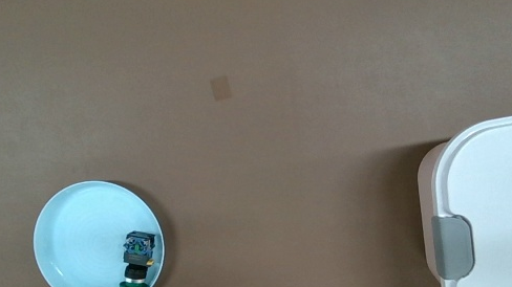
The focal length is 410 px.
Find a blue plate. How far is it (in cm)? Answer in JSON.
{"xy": [85, 222], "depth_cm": 57.6}
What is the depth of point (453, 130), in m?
0.539
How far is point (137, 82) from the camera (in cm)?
55.0
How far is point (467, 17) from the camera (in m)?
0.521
